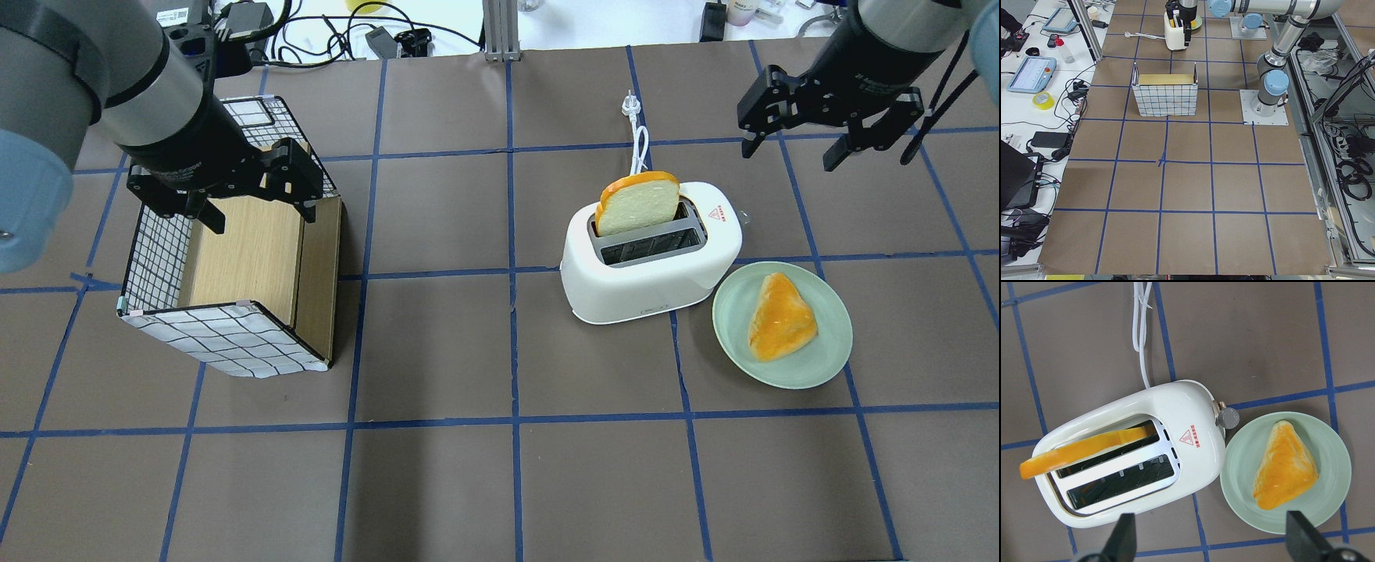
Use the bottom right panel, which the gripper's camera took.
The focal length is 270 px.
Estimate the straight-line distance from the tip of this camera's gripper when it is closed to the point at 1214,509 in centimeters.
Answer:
32.4

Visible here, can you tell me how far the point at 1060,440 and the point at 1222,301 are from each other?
1.001 feet

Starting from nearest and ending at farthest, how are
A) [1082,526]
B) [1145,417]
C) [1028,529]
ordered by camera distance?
[1145,417] < [1082,526] < [1028,529]

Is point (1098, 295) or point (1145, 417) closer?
point (1145, 417)

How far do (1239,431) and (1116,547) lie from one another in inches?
12.79

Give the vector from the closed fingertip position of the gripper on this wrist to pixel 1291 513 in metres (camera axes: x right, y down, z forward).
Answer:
(0.040, -0.011, -0.023)

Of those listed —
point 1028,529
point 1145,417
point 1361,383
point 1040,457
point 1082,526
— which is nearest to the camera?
point 1040,457

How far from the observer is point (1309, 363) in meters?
0.41

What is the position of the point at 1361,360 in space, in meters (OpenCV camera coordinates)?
(0.259, -0.092, 0.406)

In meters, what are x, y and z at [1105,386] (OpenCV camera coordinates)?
(-0.140, -0.060, 0.456)

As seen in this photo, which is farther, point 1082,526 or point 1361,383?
point 1361,383

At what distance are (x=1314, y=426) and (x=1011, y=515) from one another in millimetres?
570

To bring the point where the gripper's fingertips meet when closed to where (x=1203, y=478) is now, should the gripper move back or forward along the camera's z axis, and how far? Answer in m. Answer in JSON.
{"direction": "forward", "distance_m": 0.135}

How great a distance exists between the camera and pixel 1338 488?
0.42 meters

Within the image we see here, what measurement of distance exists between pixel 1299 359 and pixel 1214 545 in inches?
13.52

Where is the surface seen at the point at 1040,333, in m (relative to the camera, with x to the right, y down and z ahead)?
(-0.250, -0.149, 0.454)

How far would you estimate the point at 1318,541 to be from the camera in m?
0.11

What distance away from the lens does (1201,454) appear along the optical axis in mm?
289

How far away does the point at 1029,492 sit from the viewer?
20.01 inches

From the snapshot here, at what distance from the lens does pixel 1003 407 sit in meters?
0.48

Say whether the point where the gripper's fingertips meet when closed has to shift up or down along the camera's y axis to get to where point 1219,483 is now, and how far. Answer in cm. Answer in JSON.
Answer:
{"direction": "down", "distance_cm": 4.6}

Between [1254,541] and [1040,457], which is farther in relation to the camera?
[1254,541]

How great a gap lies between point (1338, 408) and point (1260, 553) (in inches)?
10.91

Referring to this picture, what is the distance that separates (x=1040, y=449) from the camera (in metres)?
0.31

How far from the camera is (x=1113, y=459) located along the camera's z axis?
0.31 meters

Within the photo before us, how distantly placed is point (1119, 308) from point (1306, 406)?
1.099 ft

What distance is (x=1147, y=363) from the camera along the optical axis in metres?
0.44
